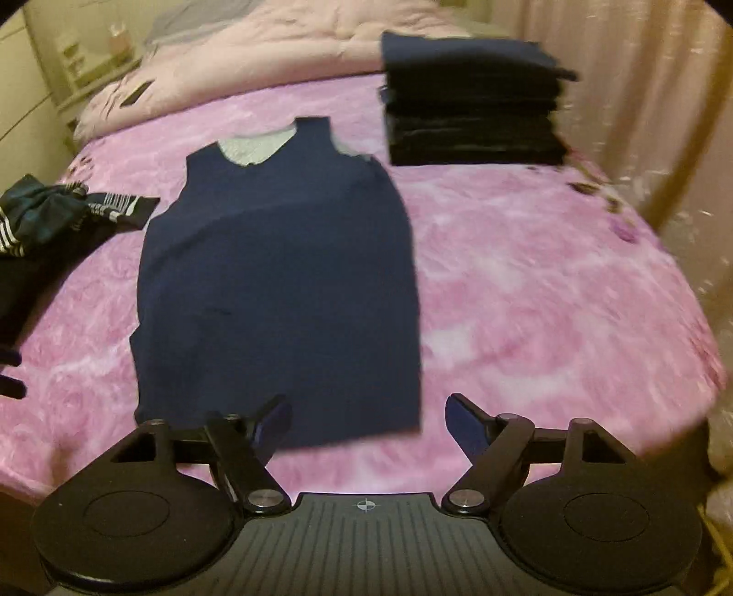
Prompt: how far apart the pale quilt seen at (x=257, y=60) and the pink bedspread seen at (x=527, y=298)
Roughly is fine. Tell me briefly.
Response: Roughly 98 centimetres in a straight line.

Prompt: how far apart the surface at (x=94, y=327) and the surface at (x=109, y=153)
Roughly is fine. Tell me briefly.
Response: Roughly 70 centimetres in a straight line.

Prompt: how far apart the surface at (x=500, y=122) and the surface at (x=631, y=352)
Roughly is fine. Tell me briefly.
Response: Roughly 45 centimetres in a straight line.

